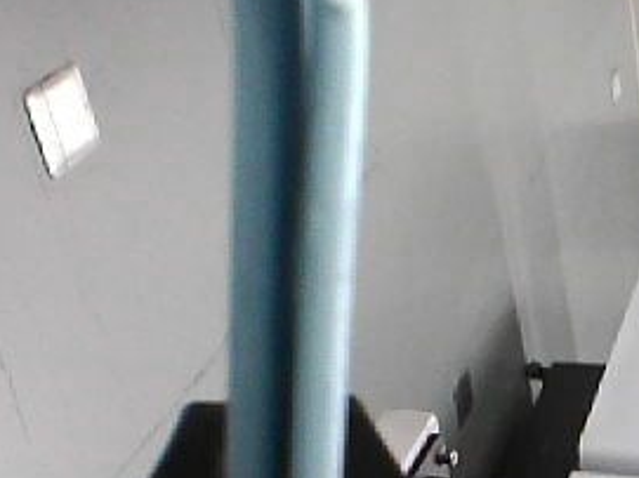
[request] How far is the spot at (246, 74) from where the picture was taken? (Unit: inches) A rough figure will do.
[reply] 3 inches
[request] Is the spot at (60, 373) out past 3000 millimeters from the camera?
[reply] no
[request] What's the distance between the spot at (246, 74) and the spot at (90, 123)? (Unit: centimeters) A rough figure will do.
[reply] 151 centimeters
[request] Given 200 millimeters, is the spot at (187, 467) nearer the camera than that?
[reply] yes
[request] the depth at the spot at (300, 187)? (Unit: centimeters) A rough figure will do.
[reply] 9 centimeters
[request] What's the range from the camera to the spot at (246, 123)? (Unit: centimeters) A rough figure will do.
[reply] 9 centimeters
